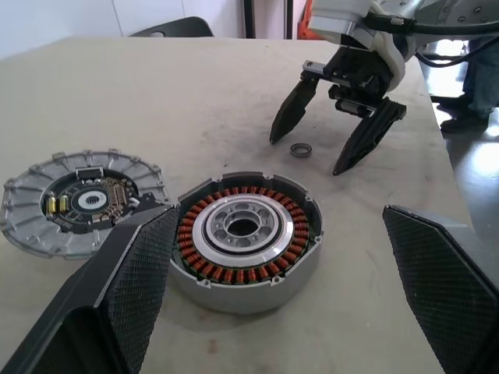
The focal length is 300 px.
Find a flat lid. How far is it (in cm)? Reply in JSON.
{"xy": [82, 201], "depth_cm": 17.0}
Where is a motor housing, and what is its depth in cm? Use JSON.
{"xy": [245, 237], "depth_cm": 17.3}
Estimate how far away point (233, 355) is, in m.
0.142
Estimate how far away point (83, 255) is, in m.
0.148
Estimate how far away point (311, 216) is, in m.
0.187
